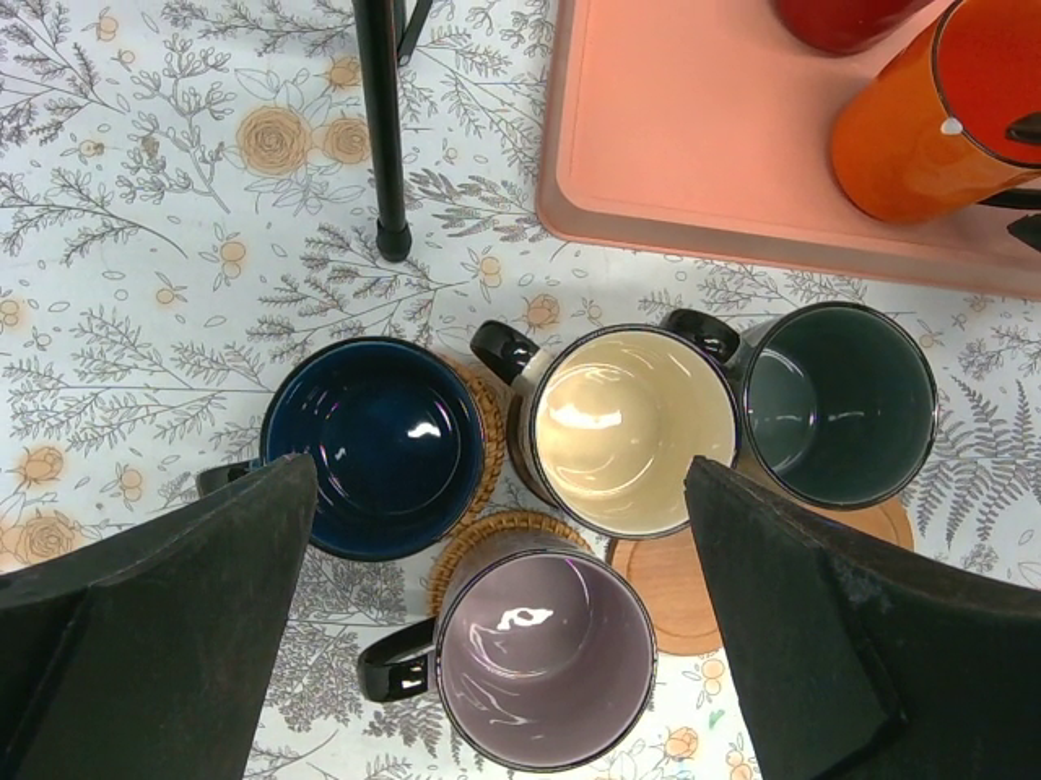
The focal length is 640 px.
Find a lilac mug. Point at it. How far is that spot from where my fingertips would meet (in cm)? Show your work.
Where the fingertips would meet: pixel (501, 473), depth ≈ 14.9 cm
Lilac mug: pixel (537, 654), depth ≈ 33.1 cm
Ahead = object depth - fingertip depth = 33.1 - 14.9 = 18.2 cm
Right of the fingertips ≈ 1.7 cm
Down from the fingertips ≈ 11.7 cm
Total distance = √(ahead² + right² + down²) = √(18.2² + 1.7² + 11.7²) = 21.7 cm
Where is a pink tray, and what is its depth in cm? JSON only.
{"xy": [692, 112], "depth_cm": 35.7}
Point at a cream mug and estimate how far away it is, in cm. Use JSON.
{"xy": [612, 415], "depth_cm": 34.1}
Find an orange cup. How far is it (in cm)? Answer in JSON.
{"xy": [923, 147], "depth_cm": 29.6}
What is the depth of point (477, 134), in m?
0.359
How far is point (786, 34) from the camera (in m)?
0.365
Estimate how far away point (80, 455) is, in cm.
32.8
